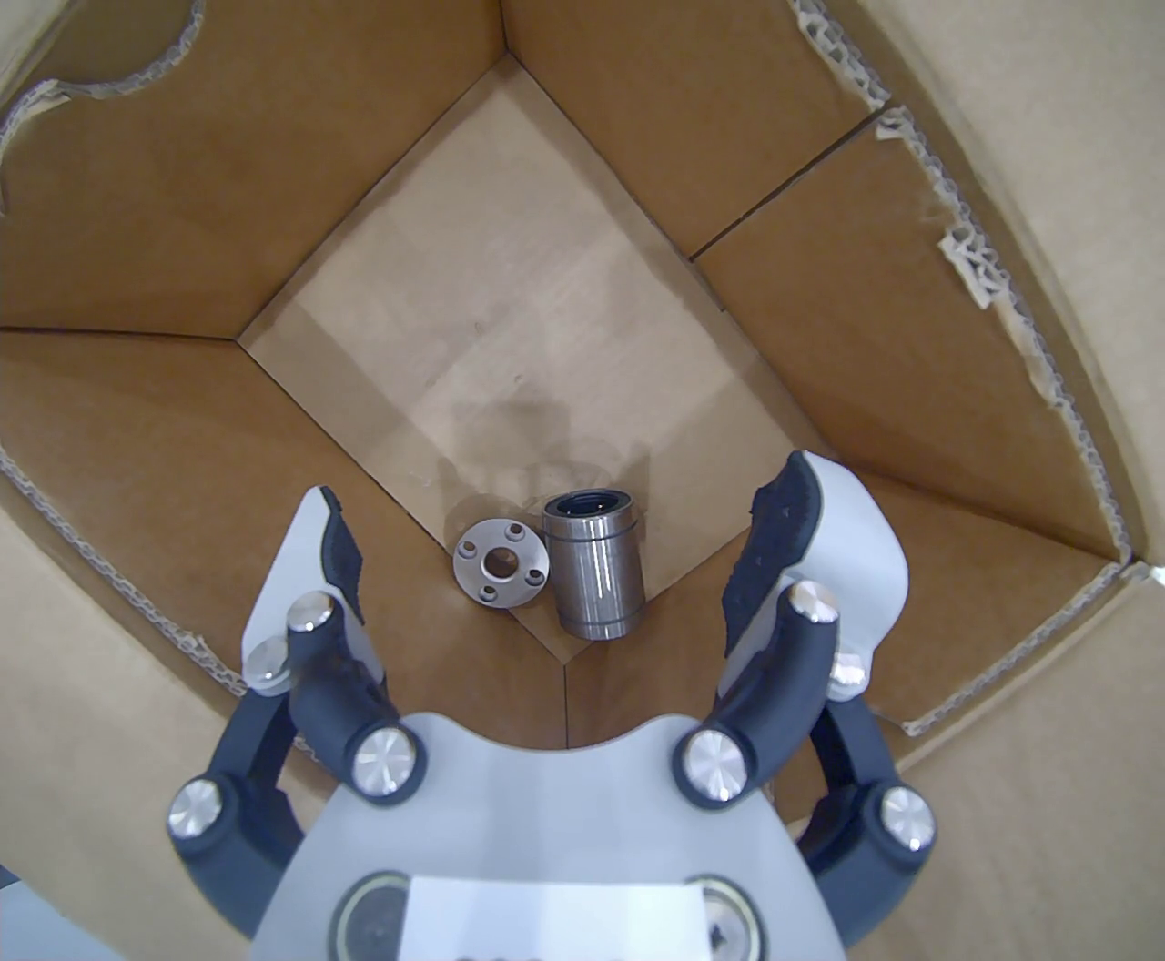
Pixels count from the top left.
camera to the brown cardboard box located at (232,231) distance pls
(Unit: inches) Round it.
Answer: 7 inches
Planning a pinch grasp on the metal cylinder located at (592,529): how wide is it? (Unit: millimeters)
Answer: 47 millimeters
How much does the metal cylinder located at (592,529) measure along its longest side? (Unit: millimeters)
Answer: 82 millimeters
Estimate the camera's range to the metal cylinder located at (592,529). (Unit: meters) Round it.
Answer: 0.22 meters
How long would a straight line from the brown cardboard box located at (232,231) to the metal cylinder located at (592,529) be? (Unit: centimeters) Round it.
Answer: 21 centimeters
